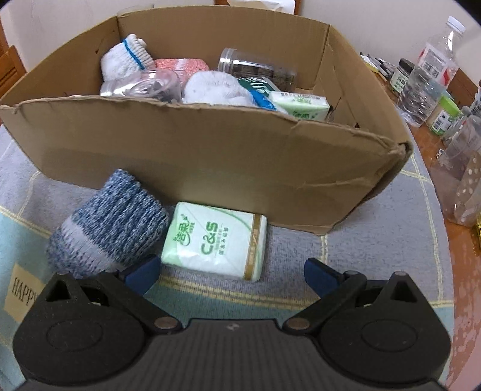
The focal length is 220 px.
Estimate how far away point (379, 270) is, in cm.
15.3
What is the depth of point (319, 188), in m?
0.11
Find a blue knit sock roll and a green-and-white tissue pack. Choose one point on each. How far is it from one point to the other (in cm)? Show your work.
Blue knit sock roll: pixel (111, 223), depth ~ 11.6 cm
Green-and-white tissue pack: pixel (216, 241), depth ~ 14.0 cm
Gap in the image plane ~ 6.1 cm
Depth gap = 14.0 - 11.6 = 2.4 cm
Distance = sqrt(gap in the image plane**2 + depth gap**2) = sqrt(6.1**2 + 2.4**2) = 6.6 cm
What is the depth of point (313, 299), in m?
0.14
